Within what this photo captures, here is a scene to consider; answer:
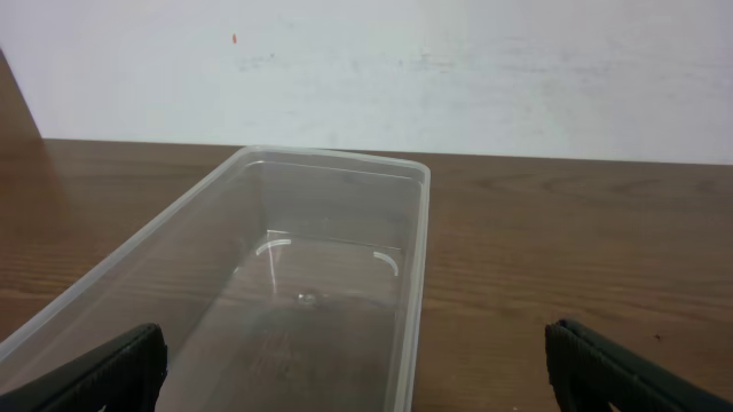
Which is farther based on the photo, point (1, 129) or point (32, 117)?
point (32, 117)

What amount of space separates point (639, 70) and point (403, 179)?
0.44 m

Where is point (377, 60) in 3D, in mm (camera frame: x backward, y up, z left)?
(-536, 212, -12)

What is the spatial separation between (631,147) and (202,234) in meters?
0.65

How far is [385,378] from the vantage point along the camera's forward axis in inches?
10.60

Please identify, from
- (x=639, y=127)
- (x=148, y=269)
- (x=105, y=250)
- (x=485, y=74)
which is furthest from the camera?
(x=639, y=127)

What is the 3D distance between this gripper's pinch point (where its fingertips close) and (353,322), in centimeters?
22.7

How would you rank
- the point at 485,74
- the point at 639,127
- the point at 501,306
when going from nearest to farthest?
the point at 501,306 → the point at 485,74 → the point at 639,127

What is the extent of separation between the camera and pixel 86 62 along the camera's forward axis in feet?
1.83

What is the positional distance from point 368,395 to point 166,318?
16.7cm

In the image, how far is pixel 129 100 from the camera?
1.924ft

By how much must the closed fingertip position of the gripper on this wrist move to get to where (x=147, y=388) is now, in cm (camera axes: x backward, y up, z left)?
(0.9, -0.9, 5.1)

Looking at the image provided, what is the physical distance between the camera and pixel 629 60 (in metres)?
0.53

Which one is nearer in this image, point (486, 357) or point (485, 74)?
point (486, 357)

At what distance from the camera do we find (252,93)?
573 mm

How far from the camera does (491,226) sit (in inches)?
17.38

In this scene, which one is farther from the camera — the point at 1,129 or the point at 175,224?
the point at 1,129

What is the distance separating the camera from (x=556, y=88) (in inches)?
21.67

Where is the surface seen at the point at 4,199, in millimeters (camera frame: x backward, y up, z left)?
(-456, 9, 452)

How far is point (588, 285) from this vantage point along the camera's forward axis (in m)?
0.36

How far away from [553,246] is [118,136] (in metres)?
0.68

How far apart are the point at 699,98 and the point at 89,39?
2.992 ft

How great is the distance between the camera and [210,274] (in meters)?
0.34

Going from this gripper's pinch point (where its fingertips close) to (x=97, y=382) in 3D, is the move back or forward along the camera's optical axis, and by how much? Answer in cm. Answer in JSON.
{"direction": "back", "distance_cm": 2.5}

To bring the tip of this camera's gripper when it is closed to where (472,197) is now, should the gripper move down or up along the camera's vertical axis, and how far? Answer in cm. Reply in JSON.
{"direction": "up", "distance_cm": 4.7}

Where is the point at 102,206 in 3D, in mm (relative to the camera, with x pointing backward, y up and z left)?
(-451, 1, 327)

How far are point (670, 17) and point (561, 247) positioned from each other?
0.37 meters
